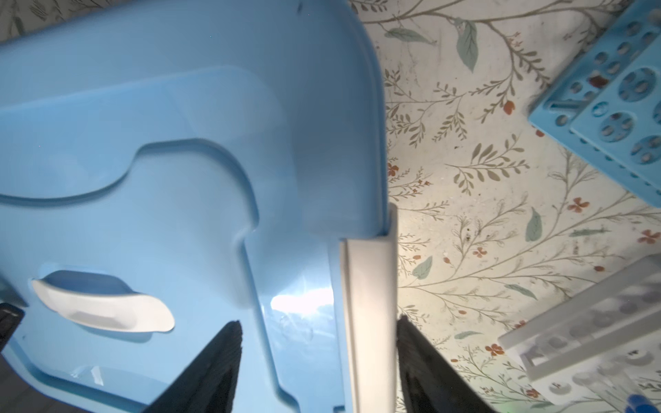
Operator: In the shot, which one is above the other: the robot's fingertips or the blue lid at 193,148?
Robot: The blue lid at 193,148.
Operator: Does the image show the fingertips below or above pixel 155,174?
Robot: Below.
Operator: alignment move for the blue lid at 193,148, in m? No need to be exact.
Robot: Left by 0.04m / up by 0.07m.
